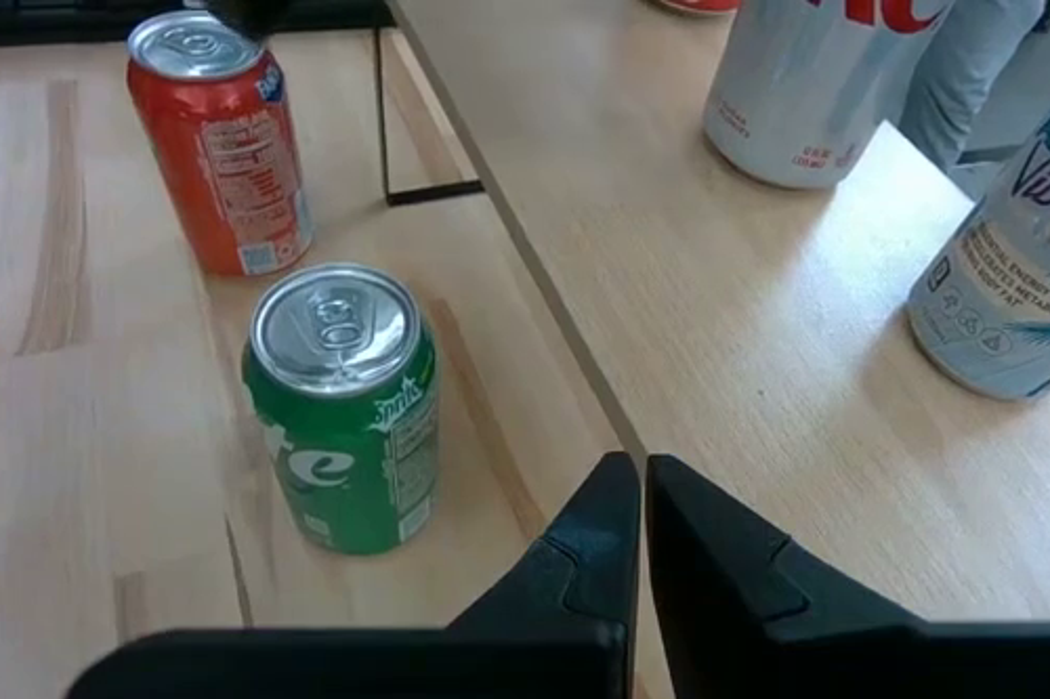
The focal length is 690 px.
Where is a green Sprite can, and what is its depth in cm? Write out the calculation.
Pixel: (339, 368)
Edges: (265, 437), (436, 379)
Apparent size = √((436 - 265)² + (437 - 379)²) = 181 px
True size ≈ 5.8 cm
Depth = focal length · true size / apparent size = 690 · 5.8 / 181 = 22.1 cm
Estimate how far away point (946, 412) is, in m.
0.213
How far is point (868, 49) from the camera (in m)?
0.219
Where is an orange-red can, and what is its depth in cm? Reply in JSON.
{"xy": [204, 76], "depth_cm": 28.7}
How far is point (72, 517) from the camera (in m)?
0.287
